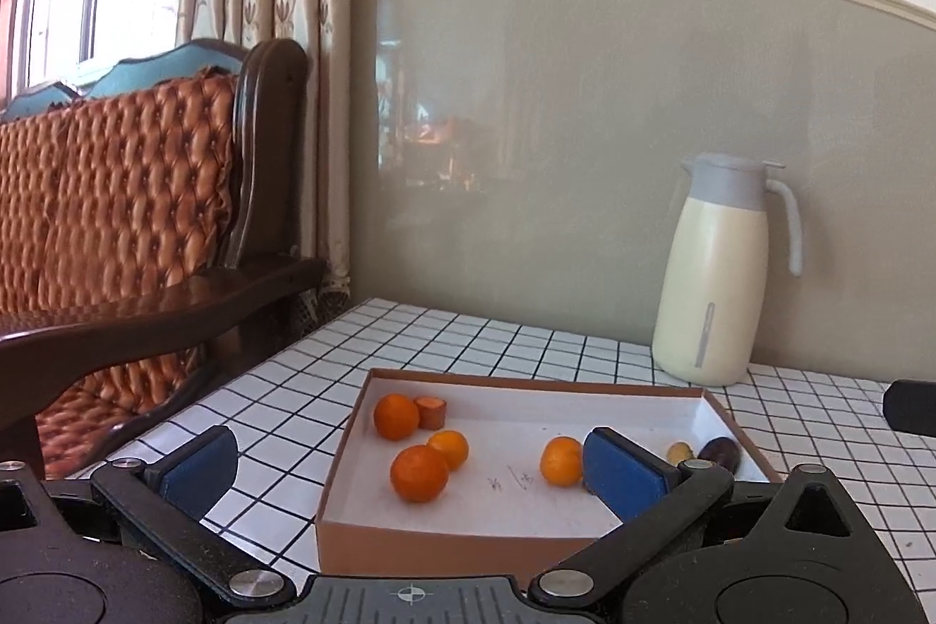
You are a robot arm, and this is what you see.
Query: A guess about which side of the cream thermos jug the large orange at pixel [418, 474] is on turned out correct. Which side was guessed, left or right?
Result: Left
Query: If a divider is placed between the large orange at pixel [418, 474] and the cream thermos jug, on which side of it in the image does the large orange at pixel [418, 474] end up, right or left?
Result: Left
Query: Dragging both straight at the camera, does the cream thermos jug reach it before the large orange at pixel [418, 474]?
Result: No
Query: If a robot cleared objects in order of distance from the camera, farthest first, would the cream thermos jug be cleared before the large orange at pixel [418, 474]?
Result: Yes
